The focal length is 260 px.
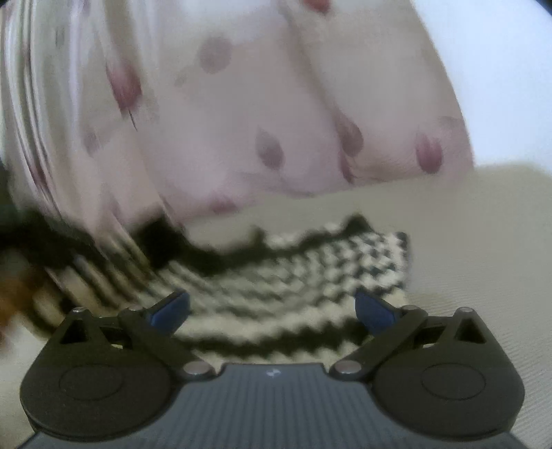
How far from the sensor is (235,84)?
43.1cm

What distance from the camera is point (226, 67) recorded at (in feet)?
1.36

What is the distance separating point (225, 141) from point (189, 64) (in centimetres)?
18.4

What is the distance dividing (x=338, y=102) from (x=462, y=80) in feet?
0.82

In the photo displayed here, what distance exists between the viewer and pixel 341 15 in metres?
0.30

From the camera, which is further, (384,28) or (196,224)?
(196,224)

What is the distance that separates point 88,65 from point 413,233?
85.0 centimetres

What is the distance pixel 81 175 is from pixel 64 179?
6.6cm

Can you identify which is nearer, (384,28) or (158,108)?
(384,28)

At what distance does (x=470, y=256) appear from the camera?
208 mm

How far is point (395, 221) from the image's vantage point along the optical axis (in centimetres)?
32.7

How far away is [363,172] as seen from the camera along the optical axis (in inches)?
17.85

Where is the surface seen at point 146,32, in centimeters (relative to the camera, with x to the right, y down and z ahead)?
(-28.1, -42.8, 37.9)

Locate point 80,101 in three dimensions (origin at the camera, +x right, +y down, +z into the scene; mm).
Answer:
(-574, -381, 519)

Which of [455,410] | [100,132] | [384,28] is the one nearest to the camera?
[455,410]

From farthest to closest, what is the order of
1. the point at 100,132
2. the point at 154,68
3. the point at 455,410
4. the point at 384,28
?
the point at 100,132
the point at 154,68
the point at 384,28
the point at 455,410

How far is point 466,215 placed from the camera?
277 millimetres

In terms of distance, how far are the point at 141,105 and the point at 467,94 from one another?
643mm

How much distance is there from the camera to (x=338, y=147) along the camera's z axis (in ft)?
1.48

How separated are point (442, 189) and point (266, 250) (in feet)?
1.00

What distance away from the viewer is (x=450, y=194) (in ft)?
1.12

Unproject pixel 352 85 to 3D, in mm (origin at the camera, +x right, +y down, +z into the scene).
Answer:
(124, -242, 366)

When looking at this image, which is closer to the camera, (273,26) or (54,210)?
(273,26)
